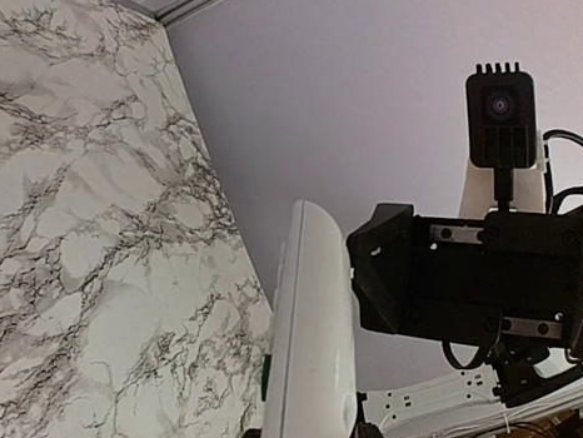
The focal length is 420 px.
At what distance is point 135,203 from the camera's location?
495 mm

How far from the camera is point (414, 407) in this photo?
1.731ft

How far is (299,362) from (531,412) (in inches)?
34.99

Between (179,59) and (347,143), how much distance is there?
369 mm

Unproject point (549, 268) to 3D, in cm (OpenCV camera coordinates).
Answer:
(12.7, 2.4, 18.1)

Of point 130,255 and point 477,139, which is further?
point 130,255

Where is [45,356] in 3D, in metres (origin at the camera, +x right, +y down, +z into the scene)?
(-0.204, 0.112, 0.297)

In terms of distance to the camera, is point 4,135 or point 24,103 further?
point 24,103

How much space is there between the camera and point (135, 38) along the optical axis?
2.010ft

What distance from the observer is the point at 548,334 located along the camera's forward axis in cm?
17.7

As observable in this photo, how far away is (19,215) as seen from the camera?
0.320 meters

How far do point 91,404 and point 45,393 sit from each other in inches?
2.02

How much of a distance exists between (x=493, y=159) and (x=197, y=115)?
0.671 meters

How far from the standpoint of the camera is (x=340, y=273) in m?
0.122

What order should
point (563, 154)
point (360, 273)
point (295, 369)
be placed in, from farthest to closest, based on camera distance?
point (563, 154) > point (360, 273) > point (295, 369)

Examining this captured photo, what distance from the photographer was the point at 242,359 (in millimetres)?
604

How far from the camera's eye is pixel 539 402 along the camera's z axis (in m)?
0.720

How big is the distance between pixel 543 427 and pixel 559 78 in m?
0.724

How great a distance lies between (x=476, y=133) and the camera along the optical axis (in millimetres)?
199

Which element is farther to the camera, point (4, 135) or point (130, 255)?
point (130, 255)

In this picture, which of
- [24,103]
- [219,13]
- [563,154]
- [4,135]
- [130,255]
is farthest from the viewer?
[219,13]

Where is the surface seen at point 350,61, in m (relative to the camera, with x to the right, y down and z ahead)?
(0.103, -0.276, 0.704)

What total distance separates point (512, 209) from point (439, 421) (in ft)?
2.416
